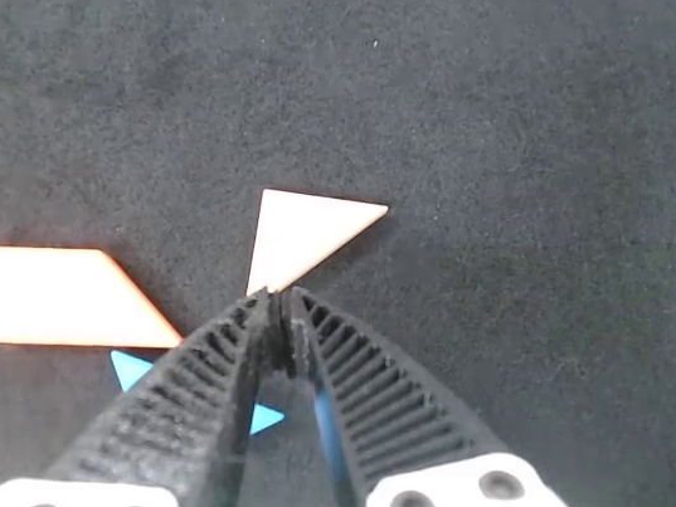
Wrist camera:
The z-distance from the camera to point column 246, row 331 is eleven centimetres.
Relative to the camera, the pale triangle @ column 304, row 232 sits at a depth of sixteen centimetres.
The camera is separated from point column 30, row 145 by seventeen centimetres.
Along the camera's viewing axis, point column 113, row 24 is seventeen centimetres out.
